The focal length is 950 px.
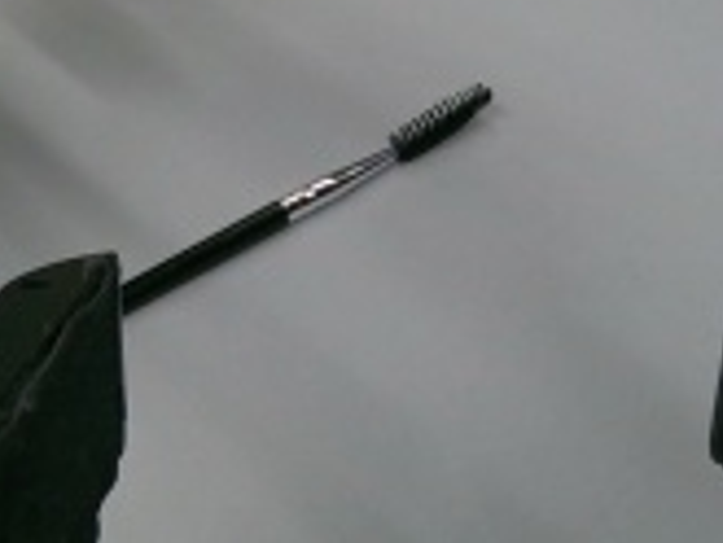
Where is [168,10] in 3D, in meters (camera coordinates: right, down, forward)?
(-0.053, -0.071, 0.256)

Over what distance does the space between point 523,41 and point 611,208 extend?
5.6 cm

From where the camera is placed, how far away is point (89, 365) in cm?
8.6

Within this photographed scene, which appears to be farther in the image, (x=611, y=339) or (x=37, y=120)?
(x=37, y=120)

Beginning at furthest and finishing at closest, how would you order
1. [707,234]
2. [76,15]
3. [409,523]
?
1. [76,15]
2. [707,234]
3. [409,523]

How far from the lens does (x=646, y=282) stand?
7.64 inches

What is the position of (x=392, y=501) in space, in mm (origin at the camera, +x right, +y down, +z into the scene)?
(5, 41, 172)

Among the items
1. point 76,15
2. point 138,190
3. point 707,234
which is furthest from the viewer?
point 76,15

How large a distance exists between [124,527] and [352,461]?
0.143 feet

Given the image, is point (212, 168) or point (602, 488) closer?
point (602, 488)

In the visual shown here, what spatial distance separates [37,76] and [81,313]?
18.0 cm

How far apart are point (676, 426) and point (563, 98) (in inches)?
3.37

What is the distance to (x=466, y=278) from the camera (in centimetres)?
19.9

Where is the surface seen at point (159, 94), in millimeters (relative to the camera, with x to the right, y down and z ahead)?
(-51, -45, 238)

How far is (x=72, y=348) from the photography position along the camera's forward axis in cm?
8.3

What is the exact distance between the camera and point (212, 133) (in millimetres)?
228

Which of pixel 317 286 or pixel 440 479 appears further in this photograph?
pixel 317 286

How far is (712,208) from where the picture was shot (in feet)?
0.669

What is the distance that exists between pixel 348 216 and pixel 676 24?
9.8cm

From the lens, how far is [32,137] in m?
0.233

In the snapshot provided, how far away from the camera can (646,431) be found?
0.578ft

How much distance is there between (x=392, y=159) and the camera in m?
0.218

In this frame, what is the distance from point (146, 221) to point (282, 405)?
0.058 m
